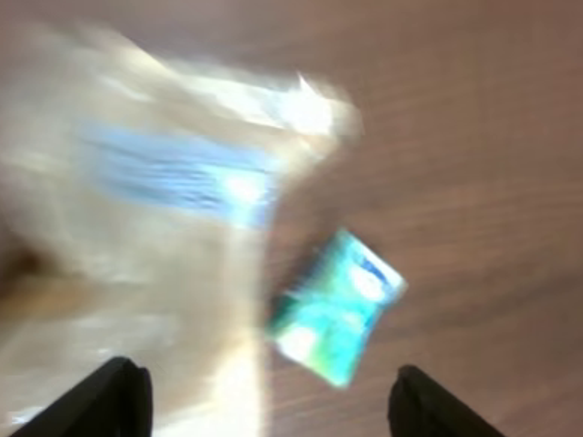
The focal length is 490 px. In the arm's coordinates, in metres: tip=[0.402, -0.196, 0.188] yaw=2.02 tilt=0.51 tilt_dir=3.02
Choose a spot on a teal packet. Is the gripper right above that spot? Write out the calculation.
Teal packet: pixel (332, 305)
Spot straight below the gripper: (166, 261)
Offset right in the image ≈ 0.090 m
Offset up in the image ≈ -0.025 m
Image right, in the arm's axes = (cos(yaw), sin(yaw)) = (cos(2.02), sin(2.02)) = (-0.434, 0.901)
Image up, in the arm's axes = (-sin(yaw), cos(yaw)) = (-0.901, -0.434)
Move = offset right × image right + offset up × image up = 0.090 × (-0.434, 0.901) + (-0.025) × (-0.901, -0.434) = (-0.017, 0.092) m
Target = tip + move = (0.402, -0.196) + (-0.017, 0.092) = (0.385, -0.104) m
Length of the move = √((-0.017)² + 0.092²) = 0.094 m
Lined up (within 0.02 m)? 0.094 ≥ 0.02, so no
